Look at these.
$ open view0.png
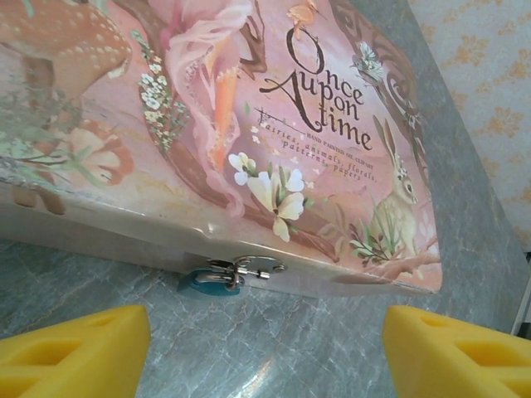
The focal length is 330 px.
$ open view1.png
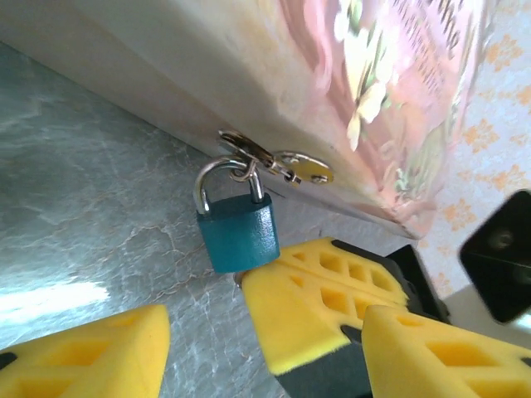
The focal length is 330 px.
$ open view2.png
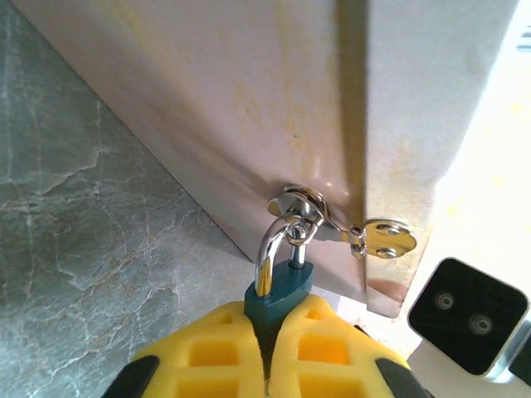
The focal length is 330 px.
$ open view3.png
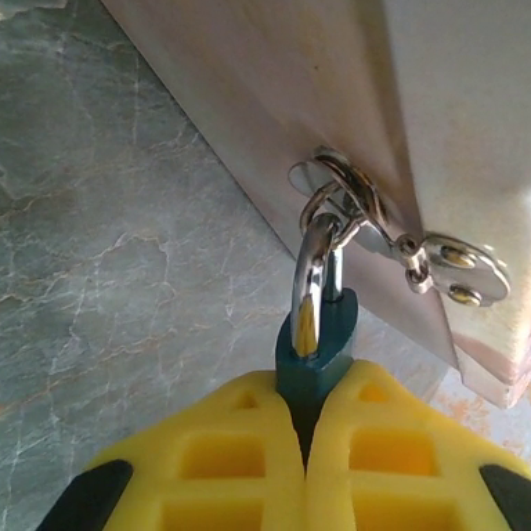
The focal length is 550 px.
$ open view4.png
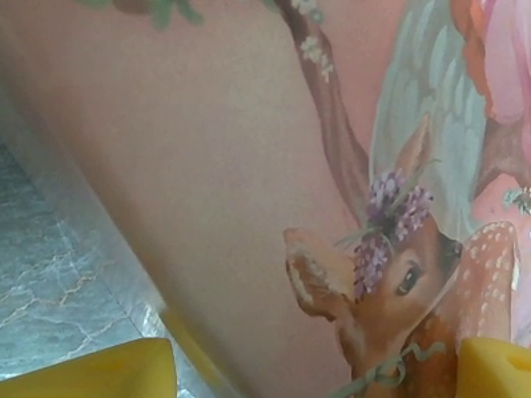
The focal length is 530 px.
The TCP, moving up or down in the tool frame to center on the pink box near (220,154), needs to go 45 millimeters up.
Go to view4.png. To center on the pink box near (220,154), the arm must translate left.
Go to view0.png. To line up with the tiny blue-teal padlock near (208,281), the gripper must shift left.
